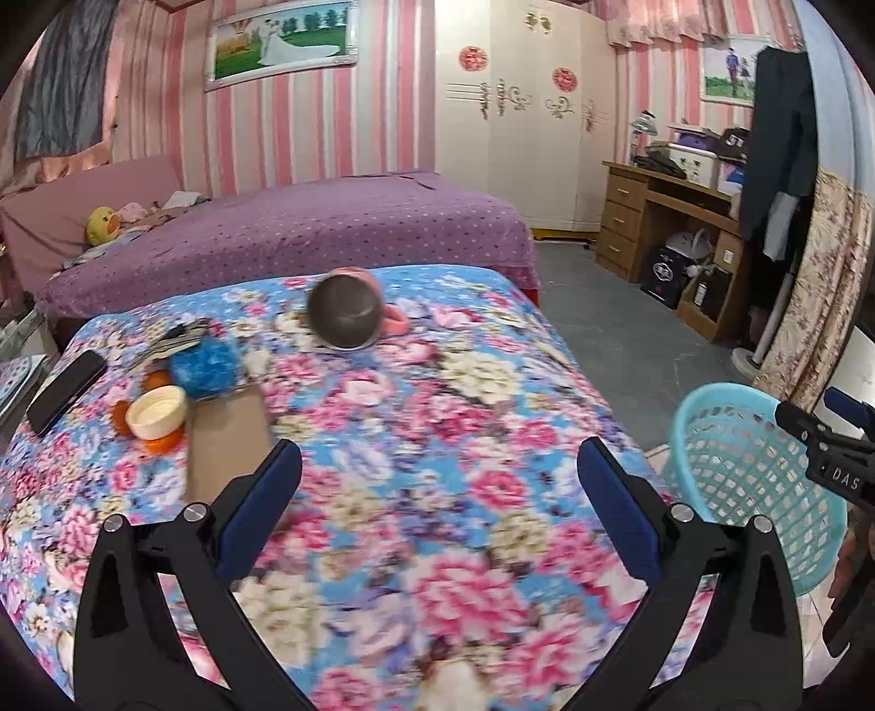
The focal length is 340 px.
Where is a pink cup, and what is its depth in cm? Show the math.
Pixel: (350, 311)
Edges: (322, 277), (373, 343)
Apparent size = sqrt((373 - 322)**2 + (343 - 277)**2) = 83 px
True size ~ 8.0 cm
Depth = focal length * true size / apparent size = 340 * 8.0 / 83 = 32.8 cm
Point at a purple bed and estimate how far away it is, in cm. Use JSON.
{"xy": [306, 229], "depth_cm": 90.5}
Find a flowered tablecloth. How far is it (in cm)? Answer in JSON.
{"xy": [416, 415], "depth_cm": 25.3}
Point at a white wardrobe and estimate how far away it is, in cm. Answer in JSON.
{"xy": [519, 108], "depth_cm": 194.9}
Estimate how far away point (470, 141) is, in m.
2.03
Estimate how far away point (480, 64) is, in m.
1.72
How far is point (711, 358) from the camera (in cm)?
118.0
